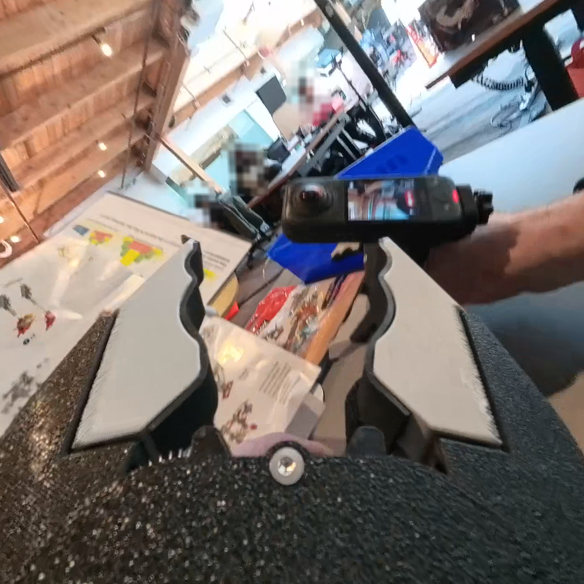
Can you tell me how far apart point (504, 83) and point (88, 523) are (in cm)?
243.9

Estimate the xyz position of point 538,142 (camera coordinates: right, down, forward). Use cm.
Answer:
(32.8, -20.1, 38.6)

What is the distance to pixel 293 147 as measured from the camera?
3.199 meters

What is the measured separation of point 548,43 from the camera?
104.6cm

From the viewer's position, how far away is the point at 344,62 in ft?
8.998

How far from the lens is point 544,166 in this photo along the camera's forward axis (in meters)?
0.348

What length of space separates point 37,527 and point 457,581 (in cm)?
6.2

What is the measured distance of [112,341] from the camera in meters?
0.082

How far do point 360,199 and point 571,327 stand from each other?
0.186 m

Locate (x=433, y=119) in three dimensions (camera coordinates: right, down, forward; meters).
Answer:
(1.452, -1.788, 2.973)

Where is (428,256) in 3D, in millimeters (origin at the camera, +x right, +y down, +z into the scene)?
(99, -27, 216)

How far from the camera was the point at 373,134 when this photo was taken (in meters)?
3.257

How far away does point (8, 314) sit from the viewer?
1.163 ft

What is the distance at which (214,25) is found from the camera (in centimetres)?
389.5

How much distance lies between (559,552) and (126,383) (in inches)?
3.26

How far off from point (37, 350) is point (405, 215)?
0.386 metres

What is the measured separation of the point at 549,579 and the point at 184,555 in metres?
0.049

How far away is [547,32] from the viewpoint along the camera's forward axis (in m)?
1.035
